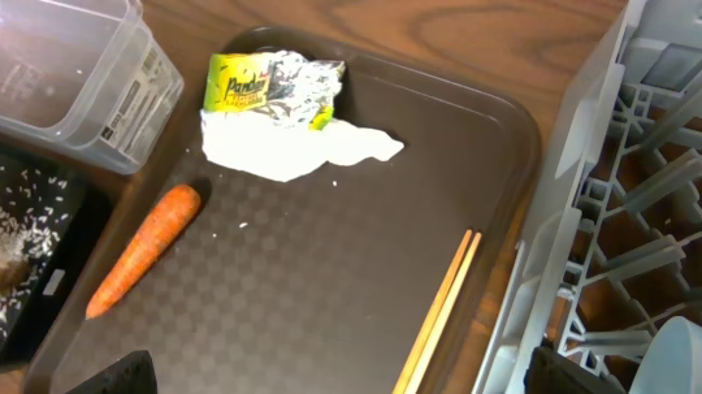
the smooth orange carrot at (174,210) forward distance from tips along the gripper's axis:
24.9 cm
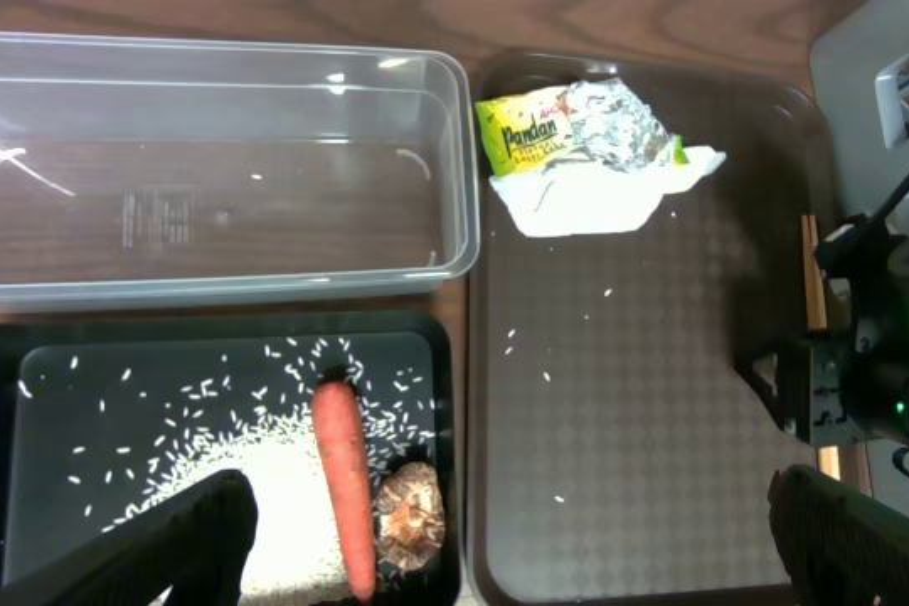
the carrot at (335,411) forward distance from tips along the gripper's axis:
19.7 cm
